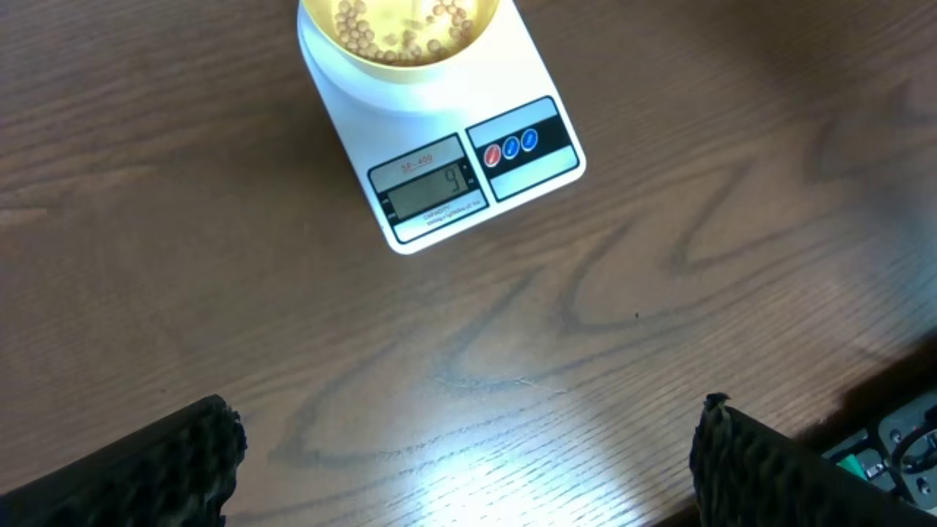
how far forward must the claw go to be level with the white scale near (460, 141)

About 0.259 meters along the axis.

